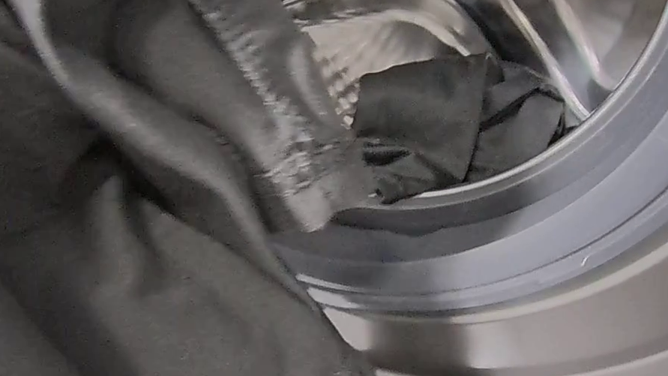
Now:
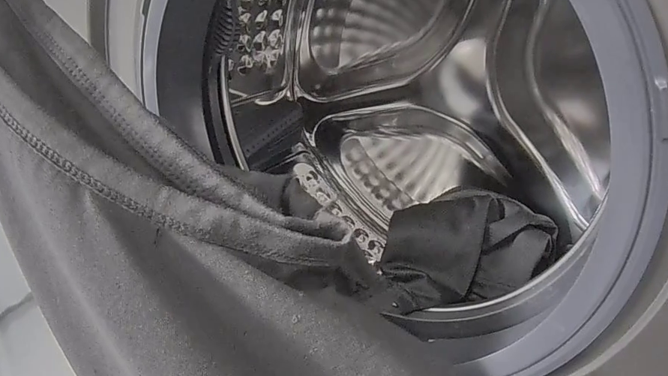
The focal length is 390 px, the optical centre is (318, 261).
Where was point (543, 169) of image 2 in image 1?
[536, 45]
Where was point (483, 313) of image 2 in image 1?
[501, 186]
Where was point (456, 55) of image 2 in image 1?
out of view
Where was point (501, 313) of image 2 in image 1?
[528, 182]
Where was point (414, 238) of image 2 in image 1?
[396, 101]
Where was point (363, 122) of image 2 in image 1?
[313, 7]
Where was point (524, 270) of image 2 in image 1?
[537, 143]
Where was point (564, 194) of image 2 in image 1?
[559, 73]
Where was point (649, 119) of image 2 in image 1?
moved
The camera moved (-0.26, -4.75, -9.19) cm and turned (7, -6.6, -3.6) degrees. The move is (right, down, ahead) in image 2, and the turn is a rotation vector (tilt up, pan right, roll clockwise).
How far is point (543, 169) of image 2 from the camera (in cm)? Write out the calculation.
Same point in image 1: (536, 45)
Lens distortion: too large to triangulate
Estimated depth ≈ 39.4 cm
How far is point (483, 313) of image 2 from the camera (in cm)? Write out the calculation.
Same point in image 1: (501, 186)
Lens distortion: too large to triangulate
Estimated depth ≈ 27.3 cm
